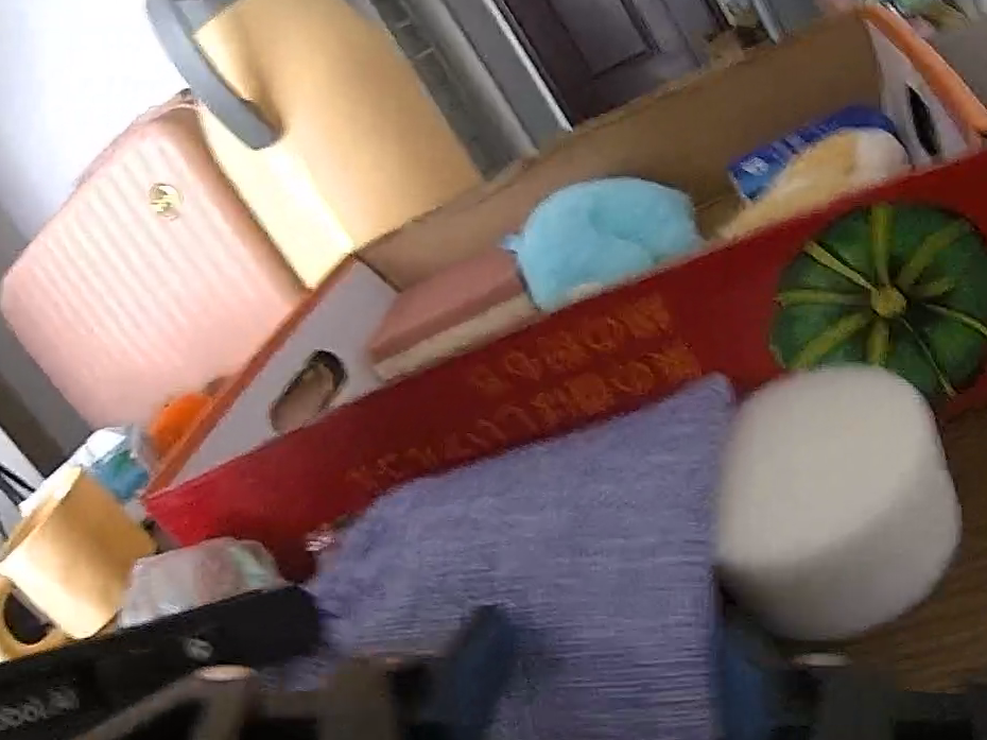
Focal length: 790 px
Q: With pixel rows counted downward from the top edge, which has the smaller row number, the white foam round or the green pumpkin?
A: The green pumpkin
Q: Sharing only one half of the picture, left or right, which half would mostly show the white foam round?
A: Right
